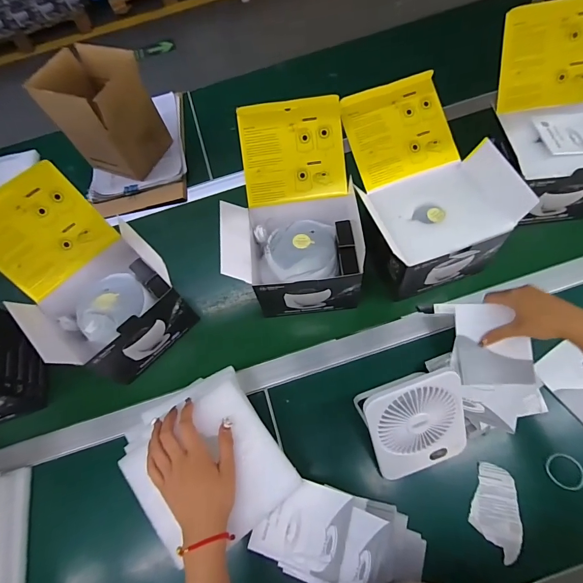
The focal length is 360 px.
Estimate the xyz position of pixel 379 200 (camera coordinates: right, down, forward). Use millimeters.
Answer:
(141, -145, 584)

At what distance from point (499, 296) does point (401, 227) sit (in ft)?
0.578

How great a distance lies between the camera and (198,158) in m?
0.869

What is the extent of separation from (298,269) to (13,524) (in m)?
0.558

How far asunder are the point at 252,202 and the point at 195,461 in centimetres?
39.8

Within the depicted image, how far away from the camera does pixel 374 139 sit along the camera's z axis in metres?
0.602

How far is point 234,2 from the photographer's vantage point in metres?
2.321

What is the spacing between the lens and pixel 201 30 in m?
2.314

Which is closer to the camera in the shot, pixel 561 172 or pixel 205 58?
pixel 561 172

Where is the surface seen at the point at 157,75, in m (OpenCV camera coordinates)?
(-0.842, -1.357, 2.292)

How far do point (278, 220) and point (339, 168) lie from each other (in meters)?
0.132

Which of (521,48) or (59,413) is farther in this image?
(59,413)

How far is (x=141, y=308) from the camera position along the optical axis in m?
0.576

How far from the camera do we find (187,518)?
16.59 inches

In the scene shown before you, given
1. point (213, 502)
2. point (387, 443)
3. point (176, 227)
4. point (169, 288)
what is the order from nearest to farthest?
point (213, 502)
point (387, 443)
point (169, 288)
point (176, 227)

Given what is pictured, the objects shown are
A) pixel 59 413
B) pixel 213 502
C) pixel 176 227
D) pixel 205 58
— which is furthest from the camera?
pixel 205 58

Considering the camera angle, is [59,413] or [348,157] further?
[59,413]

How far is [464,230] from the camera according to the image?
0.553 metres

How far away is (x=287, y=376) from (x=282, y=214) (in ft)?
0.926

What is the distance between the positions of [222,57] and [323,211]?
7.854 feet

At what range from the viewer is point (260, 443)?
47.0 cm

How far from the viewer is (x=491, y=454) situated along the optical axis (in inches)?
36.74

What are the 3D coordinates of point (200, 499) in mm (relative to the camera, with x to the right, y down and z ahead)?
(-106, 243, 427)
